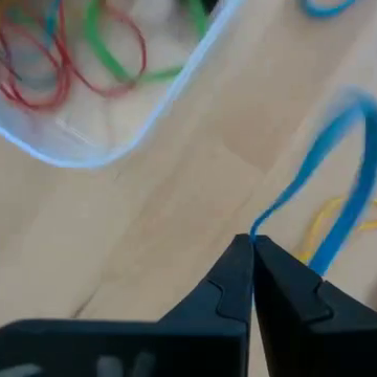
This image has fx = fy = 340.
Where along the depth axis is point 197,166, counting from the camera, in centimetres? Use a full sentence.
In camera coordinates, point 197,166 has a depth of 19.0 centimetres.
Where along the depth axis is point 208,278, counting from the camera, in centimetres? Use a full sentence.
In camera coordinates, point 208,278 has a depth of 7.5 centimetres.
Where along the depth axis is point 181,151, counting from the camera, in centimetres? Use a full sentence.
In camera coordinates, point 181,151 has a depth of 18.9 centimetres.
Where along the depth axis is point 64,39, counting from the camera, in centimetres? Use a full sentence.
In camera coordinates, point 64,39 has a depth of 18.4 centimetres.
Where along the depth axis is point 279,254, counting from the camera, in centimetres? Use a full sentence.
In camera coordinates, point 279,254 has a depth of 8.8 centimetres.
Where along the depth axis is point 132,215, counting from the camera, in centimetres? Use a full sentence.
In camera coordinates, point 132,215 has a depth of 18.8 centimetres.
